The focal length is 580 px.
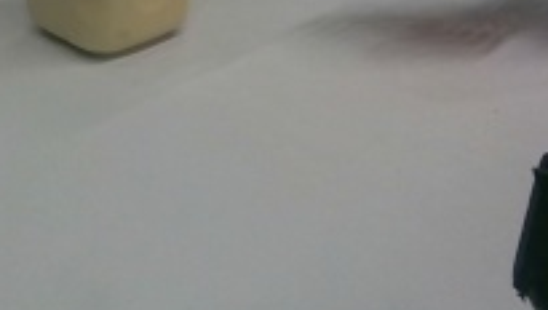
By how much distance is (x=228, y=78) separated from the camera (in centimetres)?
32.7

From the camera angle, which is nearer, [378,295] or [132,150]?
[378,295]

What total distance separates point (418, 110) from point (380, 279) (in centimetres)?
12.8

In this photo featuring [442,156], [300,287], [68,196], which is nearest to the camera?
[300,287]

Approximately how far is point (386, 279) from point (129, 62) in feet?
0.633

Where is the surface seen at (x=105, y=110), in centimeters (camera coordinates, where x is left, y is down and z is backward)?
(8.5, -2.2, -28.5)

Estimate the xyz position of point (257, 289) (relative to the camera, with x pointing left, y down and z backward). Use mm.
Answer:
(6, 47, -206)

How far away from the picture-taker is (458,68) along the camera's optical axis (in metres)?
0.368

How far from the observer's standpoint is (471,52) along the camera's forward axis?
38.9cm

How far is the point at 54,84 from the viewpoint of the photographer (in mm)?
300

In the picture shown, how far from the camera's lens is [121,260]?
0.206m

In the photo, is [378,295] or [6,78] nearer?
[378,295]

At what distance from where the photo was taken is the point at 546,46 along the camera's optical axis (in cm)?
40.8

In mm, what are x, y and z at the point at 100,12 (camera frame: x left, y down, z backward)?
(95, -79, -307)

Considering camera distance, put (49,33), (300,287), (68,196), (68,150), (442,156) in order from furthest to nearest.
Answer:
(49,33), (442,156), (68,150), (68,196), (300,287)

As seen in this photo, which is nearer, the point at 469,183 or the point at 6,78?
the point at 469,183

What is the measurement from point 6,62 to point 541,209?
30.0 centimetres

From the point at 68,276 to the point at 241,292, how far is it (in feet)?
0.201

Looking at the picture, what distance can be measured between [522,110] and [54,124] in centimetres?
24.5

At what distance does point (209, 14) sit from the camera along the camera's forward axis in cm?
39.7

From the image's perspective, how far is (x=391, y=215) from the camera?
0.249m

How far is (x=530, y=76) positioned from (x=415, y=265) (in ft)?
0.632

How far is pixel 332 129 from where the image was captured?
0.296 m
